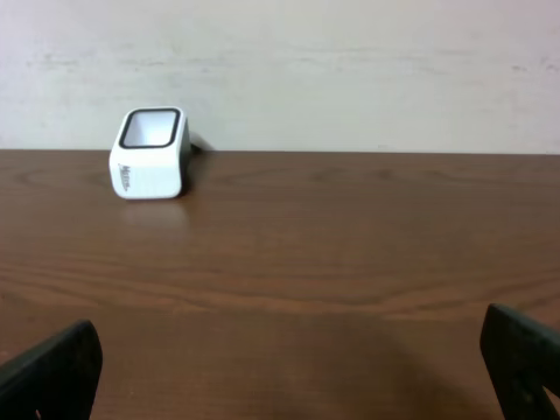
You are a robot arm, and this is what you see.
From the viewpoint of this photo, the surface at (315, 186) is 50.7 centimetres away.
Measured from the camera, the surface at (180, 357) is 28.4 centimetres away.
Of the surface at (217, 323) and the surface at (226, 54), the more distant from the viewpoint is the surface at (226, 54).
The distance from the camera to the surface at (438, 263) is 36.8 centimetres.
The z-distance from the camera to the surface at (100, 237) is 41.9 centimetres.
The estimated depth of the surface at (511, 161) from the camera is 55.5 centimetres.
